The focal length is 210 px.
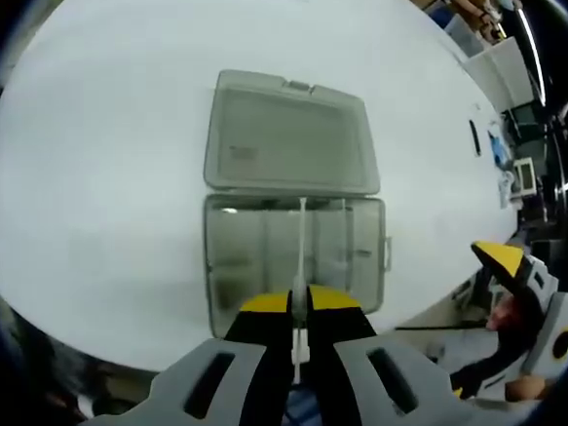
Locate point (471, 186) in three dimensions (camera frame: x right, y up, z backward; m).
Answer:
(0.461, 0.055, -0.353)

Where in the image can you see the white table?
[92,167]

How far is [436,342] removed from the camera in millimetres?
1493

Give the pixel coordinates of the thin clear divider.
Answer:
[301,240]

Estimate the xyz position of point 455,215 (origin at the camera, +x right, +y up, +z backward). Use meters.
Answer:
(0.346, -0.013, -0.314)

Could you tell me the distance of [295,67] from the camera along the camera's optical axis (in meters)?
0.213

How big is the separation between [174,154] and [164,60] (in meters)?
0.126

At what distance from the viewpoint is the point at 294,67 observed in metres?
0.213

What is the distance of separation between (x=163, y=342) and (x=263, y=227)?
0.555 ft

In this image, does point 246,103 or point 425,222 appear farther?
point 425,222

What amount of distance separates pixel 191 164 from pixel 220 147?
0.040 metres

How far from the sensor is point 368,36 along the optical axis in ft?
0.873

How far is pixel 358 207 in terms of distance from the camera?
212 mm

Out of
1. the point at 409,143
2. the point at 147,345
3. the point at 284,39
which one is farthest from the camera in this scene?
the point at 409,143

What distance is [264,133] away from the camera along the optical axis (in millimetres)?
178

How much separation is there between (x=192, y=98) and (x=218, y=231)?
0.454 ft

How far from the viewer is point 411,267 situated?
26.2cm

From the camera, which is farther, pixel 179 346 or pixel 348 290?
pixel 348 290

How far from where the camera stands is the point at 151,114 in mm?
162

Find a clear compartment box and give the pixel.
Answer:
(226,264)
